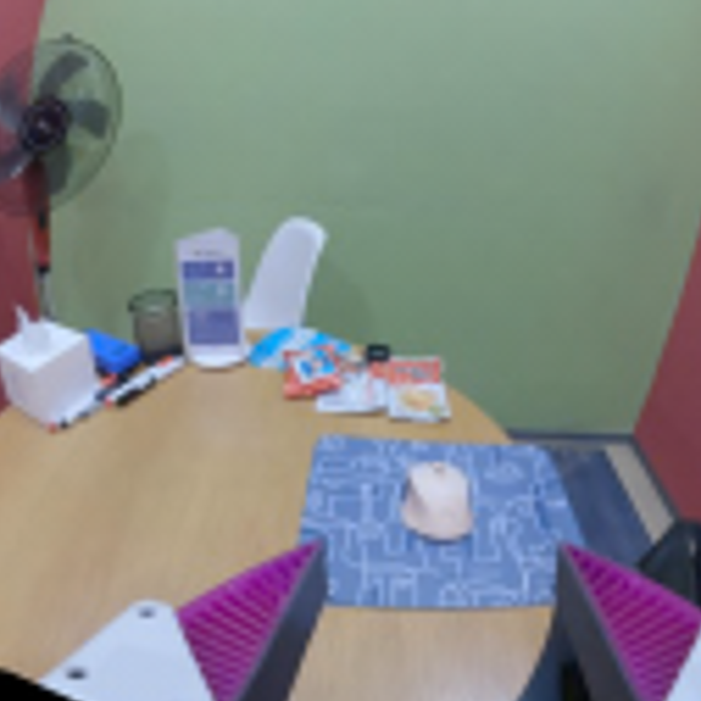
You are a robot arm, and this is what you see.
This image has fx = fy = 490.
[INFO] distance to the spot at pixel (503, 414) minus distance to the spot at pixel (253, 119): 0.4 m.
[INFO] the spot at pixel (203, 531) vs the spot at pixel (353, 609) nearer: The spot at pixel (353, 609).
[INFO] the spot at pixel (230, 158) depth: 1.4 m.
[INFO] sensor-to-spot at pixel (164, 191) distance: 1.4 m.
[INFO] the spot at pixel (186, 180) camera distance: 1.4 m.
